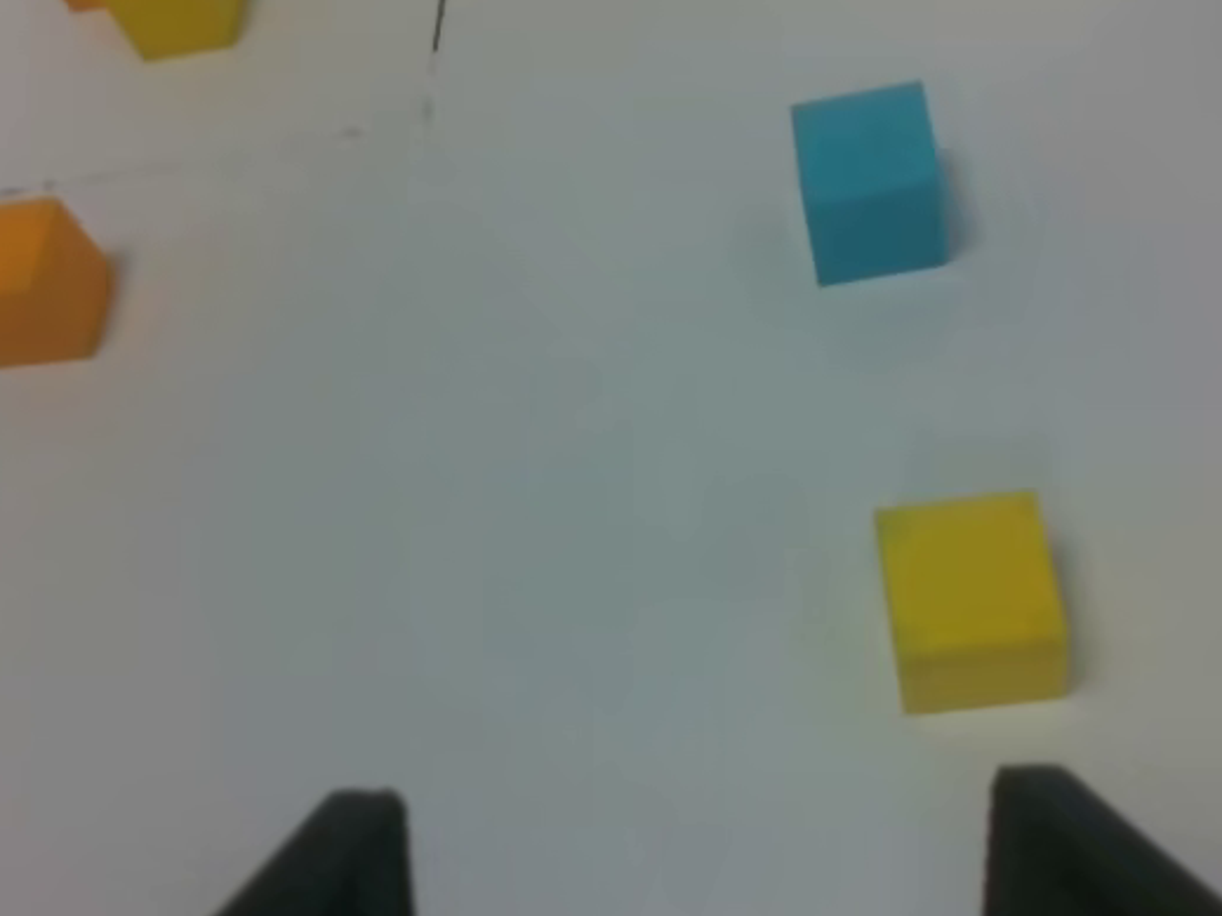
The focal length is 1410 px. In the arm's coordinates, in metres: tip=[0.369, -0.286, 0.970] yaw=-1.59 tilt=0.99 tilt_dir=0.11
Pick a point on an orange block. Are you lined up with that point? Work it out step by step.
Orange block: pixel (17, 286)
Going straight down, the gripper lands: below the image
Error right in the image ≈ -0.239 m
Error up in the image ≈ 0.271 m
Image right, in the arm's axes = (cos(yaw), sin(yaw)) = (cos(-1.59), sin(-1.59)) = (-0.019, -1.000)
Image up, in the arm's axes = (-sin(yaw), cos(yaw)) = (1.000, -0.019)
Move = error right × image right + error up × image up = -0.239 × (-0.019, -1.000) + 0.271 × (1.000, -0.019) = (0.276, 0.234) m
Target = tip + move = (0.369, -0.286) + (0.276, 0.234) = (0.645, -0.052) m
Distance to move = √(0.276² + 0.234²) = 0.362 m
Lined up (within 0.02 m)? 0.362 ≥ 0.02, so no
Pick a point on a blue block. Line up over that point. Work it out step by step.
Blue block: pixel (865, 147)
Going straight down, the gripper lands: below the image
Error right in the image ≈ 0.032 m
Error up in the image ≈ 0.274 m
Image right, in the arm's axes = (cos(yaw), sin(yaw)) = (cos(-1.59), sin(-1.59)) = (-0.019, -1.000)
Image up, in the arm's axes = (-sin(yaw), cos(yaw)) = (1.000, -0.019)
Move = error right × image right + error up × image up = 0.032 × (-0.019, -1.000) + 0.274 × (1.000, -0.019) = (0.273, -0.037) m
Target = tip + move = (0.369, -0.286) + (0.273, -0.037) = (0.642, -0.323) m
Distance to move = √(0.273² + (-0.037)²) = 0.275 m
Lined up to begin with (within 0.02 m)? 0.275 ≥ 0.02, so no
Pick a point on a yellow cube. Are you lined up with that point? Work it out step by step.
Yellow cube: pixel (971, 580)
Going straight down, the gripper lands: below the image
Error right in the image ≈ 0.042 m
Error up in the image ≈ 0.132 m
Image right, in the arm's axes = (cos(yaw), sin(yaw)) = (cos(-1.59), sin(-1.59)) = (-0.019, -1.000)
Image up, in the arm's axes = (-sin(yaw), cos(yaw)) = (1.000, -0.019)
Move = error right × image right + error up × image up = 0.042 × (-0.019, -1.000) + 0.132 × (1.000, -0.019) = (0.131, -0.045) m
Target = tip + move = (0.369, -0.286) + (0.131, -0.045) = (0.500, -0.331) m
Distance to move = √(0.131² + (-0.045)²) = 0.139 m
Lined up (within 0.02 m)? 0.139 ≥ 0.02, so no
